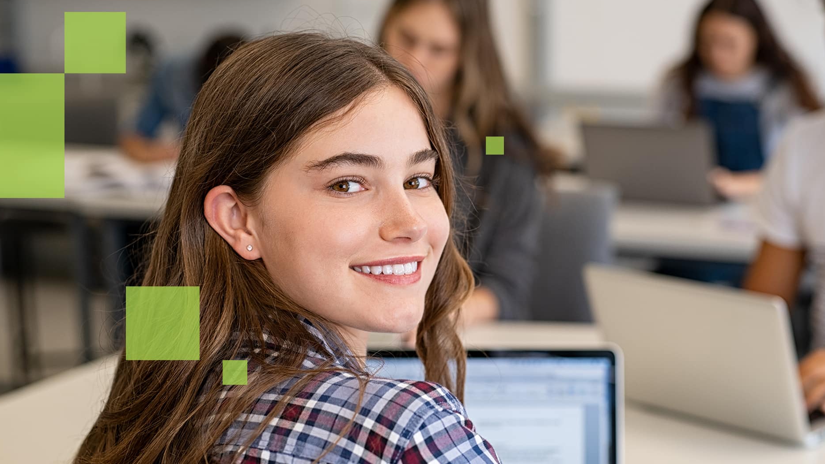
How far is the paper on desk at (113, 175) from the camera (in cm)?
318.2
